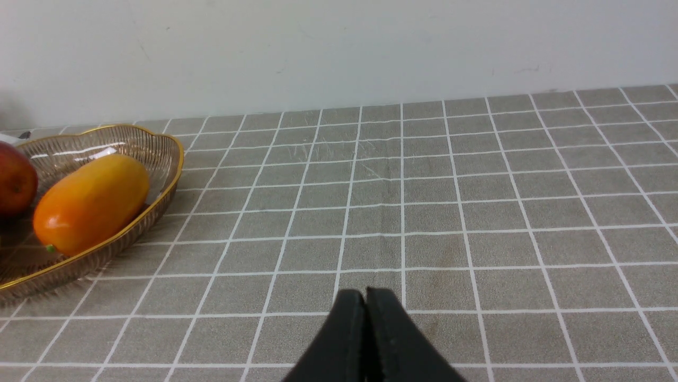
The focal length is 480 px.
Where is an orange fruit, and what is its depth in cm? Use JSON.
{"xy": [90, 201], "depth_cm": 37.1}
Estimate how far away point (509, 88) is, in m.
0.560
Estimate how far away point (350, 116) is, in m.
0.564
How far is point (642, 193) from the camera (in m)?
0.384
